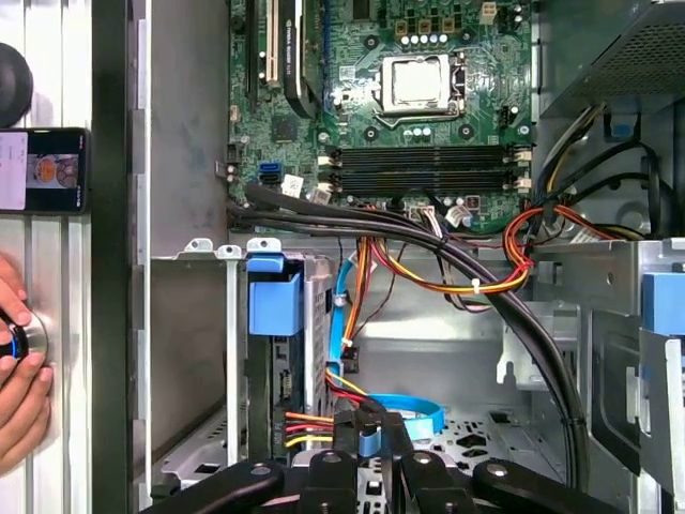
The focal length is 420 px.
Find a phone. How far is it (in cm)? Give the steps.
Pixel: (44, 161)
Edge pixels: (44, 129), (44, 213)
Apparent size = 213 - 129 = 84 px
Actual size ≈ 7.8 cm
Distance from the camera = focal length · actual size / apparent size = 420 · 7.8 / 84 = 39.0 cm
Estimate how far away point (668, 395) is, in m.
0.155
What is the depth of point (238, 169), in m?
0.354
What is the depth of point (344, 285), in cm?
29.6
